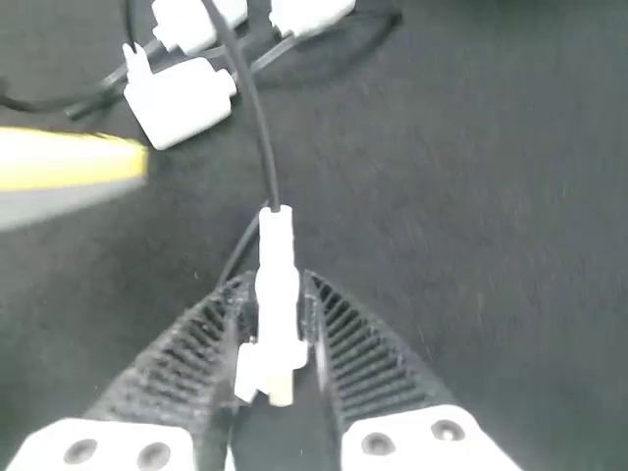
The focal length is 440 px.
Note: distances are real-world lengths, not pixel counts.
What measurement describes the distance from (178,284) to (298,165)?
0.090m

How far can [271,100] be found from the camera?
0.259 meters

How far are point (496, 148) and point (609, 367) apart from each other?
12.8cm

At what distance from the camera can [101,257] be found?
0.739ft

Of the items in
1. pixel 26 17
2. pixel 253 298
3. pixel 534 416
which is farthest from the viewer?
pixel 26 17

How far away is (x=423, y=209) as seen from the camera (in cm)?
24.3

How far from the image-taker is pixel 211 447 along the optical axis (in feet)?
0.264

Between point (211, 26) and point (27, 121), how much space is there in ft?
0.378

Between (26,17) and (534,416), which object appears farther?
(26,17)

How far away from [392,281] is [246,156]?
0.104 m

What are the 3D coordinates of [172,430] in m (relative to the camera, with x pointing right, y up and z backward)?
(-0.023, -0.034, -0.075)

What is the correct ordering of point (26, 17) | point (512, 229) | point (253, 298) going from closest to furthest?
point (253, 298), point (512, 229), point (26, 17)

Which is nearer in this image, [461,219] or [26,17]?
[461,219]

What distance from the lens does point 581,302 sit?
23.2 centimetres

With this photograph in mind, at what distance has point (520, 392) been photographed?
21.6 cm

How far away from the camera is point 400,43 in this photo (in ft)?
0.908

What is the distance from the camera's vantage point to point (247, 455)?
0.658ft

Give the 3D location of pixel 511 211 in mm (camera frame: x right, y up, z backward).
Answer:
(111, 9, -246)

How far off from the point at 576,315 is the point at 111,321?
0.233m

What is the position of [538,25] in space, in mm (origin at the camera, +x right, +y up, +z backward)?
(148, 131, -288)

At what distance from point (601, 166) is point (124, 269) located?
26.9cm

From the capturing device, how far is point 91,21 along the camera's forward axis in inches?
10.63

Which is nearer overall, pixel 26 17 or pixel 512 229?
pixel 512 229
